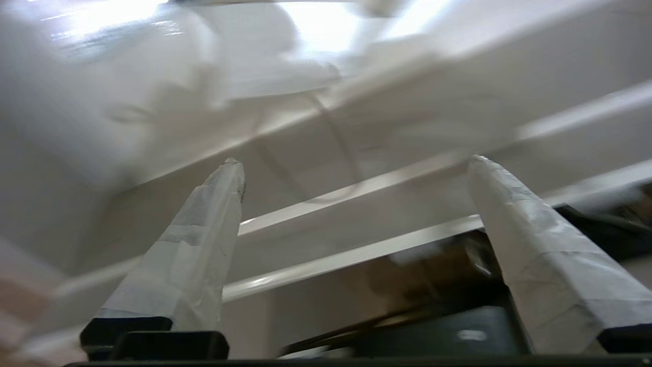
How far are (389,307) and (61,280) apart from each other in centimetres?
38.1

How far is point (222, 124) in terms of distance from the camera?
43.1cm

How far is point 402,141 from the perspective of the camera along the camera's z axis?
1.033 feet

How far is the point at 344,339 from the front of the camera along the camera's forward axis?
376mm

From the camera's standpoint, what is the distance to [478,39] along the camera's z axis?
1.241ft

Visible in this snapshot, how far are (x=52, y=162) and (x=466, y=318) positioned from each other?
540mm

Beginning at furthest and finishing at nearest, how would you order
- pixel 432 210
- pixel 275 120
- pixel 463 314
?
pixel 275 120
pixel 463 314
pixel 432 210

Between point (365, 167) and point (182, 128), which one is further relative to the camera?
point (182, 128)

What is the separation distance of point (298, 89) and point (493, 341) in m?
0.343

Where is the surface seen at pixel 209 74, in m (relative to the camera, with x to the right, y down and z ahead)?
(-0.140, -0.133, 0.389)

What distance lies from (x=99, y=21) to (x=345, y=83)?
257 mm

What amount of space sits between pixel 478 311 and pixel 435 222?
6.06 inches

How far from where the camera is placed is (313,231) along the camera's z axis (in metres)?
0.283

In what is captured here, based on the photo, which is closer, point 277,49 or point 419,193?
point 419,193

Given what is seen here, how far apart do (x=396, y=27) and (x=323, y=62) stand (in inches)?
3.48

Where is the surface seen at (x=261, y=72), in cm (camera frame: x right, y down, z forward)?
(-7.9, -13.6, 39.2)

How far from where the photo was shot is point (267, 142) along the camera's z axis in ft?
1.359

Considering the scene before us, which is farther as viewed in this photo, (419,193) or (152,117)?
(152,117)

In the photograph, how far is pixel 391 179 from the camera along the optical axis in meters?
0.288

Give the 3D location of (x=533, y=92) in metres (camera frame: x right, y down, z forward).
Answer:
(0.179, -0.084, 0.291)

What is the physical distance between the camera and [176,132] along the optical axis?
43.6 cm

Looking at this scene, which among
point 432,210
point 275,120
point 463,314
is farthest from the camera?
point 275,120

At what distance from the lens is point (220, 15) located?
13.79 inches
